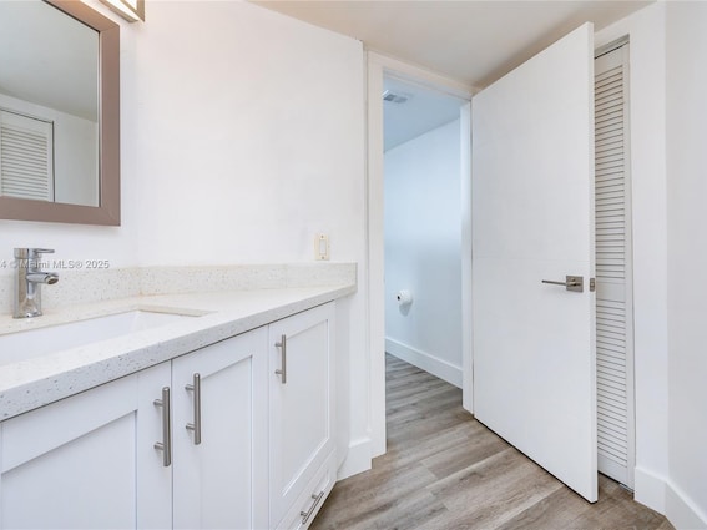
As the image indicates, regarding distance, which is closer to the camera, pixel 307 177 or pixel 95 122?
pixel 95 122

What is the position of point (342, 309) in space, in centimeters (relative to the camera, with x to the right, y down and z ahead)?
(-6, 22, 156)

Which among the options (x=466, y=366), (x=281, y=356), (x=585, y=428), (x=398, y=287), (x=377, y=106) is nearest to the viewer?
(x=281, y=356)

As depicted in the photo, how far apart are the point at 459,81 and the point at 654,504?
2.36 m

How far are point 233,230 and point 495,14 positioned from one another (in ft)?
5.05

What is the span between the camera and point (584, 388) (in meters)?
1.44

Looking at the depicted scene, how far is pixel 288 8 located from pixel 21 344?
1590 millimetres

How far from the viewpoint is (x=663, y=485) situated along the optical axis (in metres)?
1.36

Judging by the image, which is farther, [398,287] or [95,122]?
[398,287]

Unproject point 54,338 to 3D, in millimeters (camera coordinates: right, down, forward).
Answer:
(-786, 193, 836)

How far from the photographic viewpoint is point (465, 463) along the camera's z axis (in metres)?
1.69

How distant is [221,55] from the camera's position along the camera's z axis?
1353 mm

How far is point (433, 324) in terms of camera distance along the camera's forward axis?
9.72 feet

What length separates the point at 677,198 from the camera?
132 cm

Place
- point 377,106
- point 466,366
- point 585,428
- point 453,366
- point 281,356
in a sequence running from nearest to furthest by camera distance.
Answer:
point 281,356
point 585,428
point 377,106
point 466,366
point 453,366

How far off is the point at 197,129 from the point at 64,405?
1.15m

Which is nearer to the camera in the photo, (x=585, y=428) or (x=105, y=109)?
(x=105, y=109)

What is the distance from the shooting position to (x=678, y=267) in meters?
1.32

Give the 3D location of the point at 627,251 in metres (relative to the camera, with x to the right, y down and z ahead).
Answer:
(1.23, -0.06, 1.48)

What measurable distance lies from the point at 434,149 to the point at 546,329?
1.92 metres

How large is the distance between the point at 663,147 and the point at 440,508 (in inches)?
70.3

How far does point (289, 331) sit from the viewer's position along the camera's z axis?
103 cm

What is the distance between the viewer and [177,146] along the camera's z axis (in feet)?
4.16
